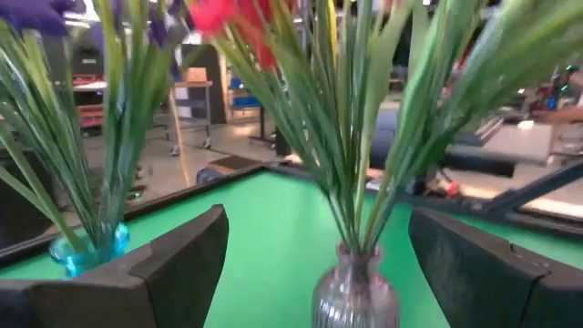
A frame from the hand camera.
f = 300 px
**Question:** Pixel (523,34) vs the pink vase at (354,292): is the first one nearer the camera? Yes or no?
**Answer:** Yes.

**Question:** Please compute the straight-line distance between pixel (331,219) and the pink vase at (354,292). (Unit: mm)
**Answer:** About 329 millimetres.

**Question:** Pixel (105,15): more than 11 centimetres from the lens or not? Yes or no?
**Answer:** Yes.

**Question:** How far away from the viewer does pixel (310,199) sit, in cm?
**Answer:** About 59.4 centimetres.

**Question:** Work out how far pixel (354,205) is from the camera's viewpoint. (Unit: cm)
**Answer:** About 15.9 centimetres.

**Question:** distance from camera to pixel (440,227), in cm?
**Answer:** About 8.7 centimetres.

